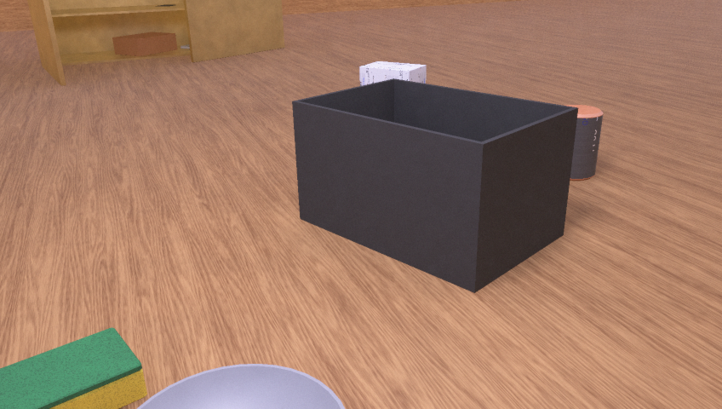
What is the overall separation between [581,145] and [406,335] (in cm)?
51.8

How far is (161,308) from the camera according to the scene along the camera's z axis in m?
0.644

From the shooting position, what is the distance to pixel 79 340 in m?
0.535

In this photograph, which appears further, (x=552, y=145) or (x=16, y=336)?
(x=552, y=145)

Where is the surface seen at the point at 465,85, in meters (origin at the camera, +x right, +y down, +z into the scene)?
(0.295, -0.336, 1.695)

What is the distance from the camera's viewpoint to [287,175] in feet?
3.385

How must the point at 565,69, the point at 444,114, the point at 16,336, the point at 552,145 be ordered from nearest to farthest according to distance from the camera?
the point at 16,336, the point at 552,145, the point at 444,114, the point at 565,69

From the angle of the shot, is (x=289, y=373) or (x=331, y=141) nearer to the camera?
(x=289, y=373)

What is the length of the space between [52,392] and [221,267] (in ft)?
0.903

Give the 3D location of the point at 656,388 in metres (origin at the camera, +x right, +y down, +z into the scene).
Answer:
(0.252, 0.156, 0.510)

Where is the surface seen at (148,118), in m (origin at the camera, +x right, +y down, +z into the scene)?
(-0.506, -0.206, 1.430)

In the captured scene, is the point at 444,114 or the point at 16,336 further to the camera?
the point at 444,114

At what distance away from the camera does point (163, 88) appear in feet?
5.775

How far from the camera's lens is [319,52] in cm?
234.9

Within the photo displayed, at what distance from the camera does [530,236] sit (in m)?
0.722

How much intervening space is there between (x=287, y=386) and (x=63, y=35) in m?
2.355

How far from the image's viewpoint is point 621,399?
49.9 centimetres

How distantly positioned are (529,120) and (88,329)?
22.38 inches

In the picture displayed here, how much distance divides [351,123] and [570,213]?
13.91 inches

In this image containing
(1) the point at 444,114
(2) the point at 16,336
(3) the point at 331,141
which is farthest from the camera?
(1) the point at 444,114

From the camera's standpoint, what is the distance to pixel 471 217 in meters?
0.632

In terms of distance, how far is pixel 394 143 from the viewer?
0.681 meters

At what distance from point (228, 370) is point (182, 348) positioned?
0.326ft
